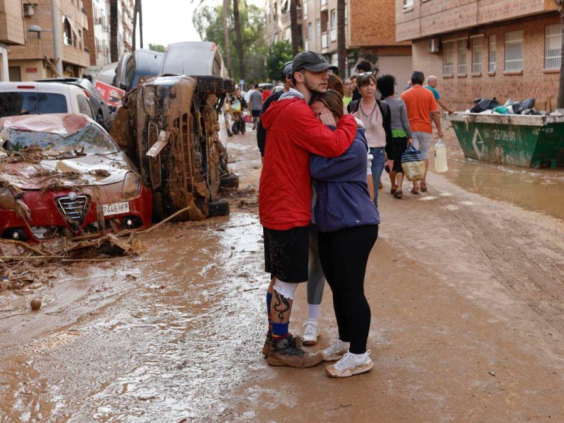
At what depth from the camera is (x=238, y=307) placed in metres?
5.71

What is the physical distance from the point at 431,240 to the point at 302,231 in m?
3.97

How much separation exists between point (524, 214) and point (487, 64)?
18485mm

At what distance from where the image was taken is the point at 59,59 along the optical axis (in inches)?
1074

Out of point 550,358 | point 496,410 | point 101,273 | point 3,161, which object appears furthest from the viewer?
point 3,161

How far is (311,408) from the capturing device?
12.5ft

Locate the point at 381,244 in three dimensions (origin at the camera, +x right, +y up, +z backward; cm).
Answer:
(109, -35, -773)

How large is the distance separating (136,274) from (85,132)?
10.4 ft

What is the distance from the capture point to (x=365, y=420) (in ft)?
12.0

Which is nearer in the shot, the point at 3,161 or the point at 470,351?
the point at 470,351

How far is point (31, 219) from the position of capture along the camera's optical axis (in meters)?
7.53

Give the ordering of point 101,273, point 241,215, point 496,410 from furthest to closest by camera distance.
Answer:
point 241,215 → point 101,273 → point 496,410

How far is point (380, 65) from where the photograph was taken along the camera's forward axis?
40906 mm

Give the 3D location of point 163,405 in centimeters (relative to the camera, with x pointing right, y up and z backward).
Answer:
(-65, -106, -388)

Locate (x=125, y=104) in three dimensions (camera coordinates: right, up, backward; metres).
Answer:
(-2.15, 1.47, -9.71)

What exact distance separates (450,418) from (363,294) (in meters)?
0.88

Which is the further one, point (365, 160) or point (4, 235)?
point (4, 235)

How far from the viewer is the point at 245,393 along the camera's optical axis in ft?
13.3

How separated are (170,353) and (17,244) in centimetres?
327

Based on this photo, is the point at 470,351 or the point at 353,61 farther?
the point at 353,61

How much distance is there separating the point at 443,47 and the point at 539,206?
22.3m

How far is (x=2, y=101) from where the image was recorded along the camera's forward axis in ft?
34.5

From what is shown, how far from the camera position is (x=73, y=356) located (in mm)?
4680
